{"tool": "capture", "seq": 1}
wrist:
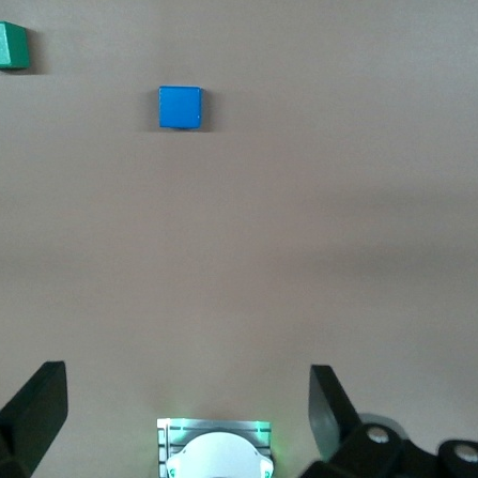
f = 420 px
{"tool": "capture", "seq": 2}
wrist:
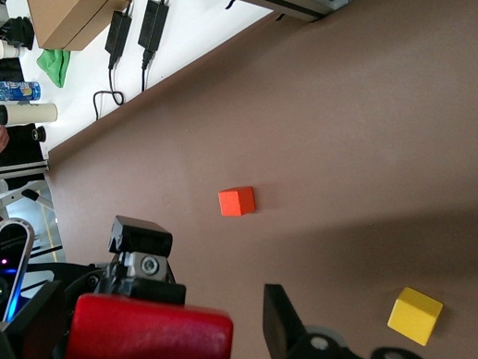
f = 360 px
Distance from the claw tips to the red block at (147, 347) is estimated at three centimetres.
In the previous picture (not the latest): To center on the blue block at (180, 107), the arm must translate left.
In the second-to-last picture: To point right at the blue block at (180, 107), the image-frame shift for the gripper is up.
